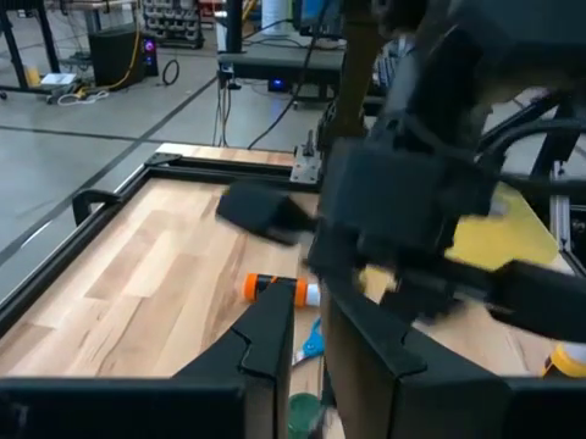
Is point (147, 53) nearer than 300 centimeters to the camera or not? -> no
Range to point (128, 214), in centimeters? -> 66.0 centimeters
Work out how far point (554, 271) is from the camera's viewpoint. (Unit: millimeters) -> 181 millimeters
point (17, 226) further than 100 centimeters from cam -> yes
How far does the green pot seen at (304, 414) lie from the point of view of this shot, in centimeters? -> 27.7 centimeters
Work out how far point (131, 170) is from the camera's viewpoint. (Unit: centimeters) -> 269.4 centimeters
